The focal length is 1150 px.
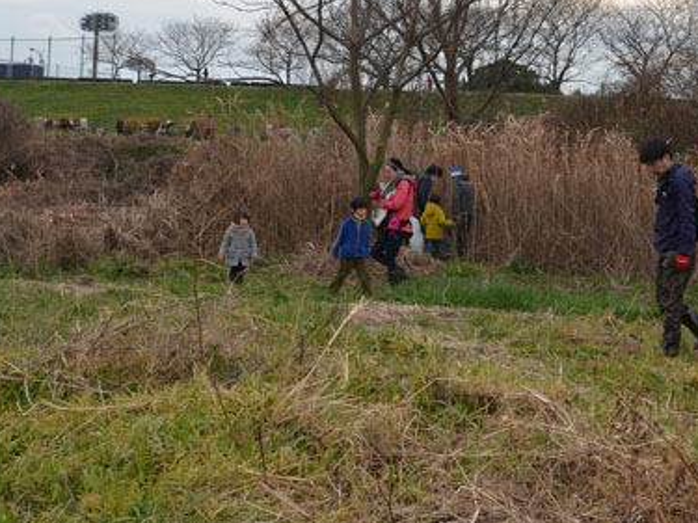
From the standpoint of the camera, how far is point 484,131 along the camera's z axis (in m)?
16.9

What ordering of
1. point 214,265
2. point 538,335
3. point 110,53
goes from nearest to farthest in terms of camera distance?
point 538,335, point 214,265, point 110,53

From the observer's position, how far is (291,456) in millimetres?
4757

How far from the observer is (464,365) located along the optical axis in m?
6.43

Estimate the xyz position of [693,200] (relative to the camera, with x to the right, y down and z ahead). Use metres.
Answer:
(2.47, -0.44, 8.14)

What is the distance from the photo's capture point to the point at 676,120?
69.0 feet

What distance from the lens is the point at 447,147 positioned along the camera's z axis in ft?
52.9

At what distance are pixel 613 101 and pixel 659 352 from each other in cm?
1560

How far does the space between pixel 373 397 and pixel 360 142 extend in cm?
553

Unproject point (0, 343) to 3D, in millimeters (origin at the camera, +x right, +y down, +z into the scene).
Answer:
(-2164, 499, 7461)

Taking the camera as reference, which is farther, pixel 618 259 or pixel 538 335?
pixel 618 259

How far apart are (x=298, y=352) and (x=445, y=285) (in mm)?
5856

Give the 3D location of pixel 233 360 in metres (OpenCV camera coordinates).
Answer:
(-0.62, 0.53, 6.39)

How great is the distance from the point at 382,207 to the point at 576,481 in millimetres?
8407

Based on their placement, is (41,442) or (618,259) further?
(618,259)

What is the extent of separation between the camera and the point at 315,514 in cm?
416

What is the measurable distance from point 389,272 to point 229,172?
361cm

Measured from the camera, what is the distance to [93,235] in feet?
46.1

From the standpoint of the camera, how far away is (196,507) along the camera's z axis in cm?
433

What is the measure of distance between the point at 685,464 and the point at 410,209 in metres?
9.90

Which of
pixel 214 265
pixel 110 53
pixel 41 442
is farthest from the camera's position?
pixel 110 53

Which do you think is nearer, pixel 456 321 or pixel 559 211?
pixel 456 321

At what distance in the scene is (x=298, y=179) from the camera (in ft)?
50.1
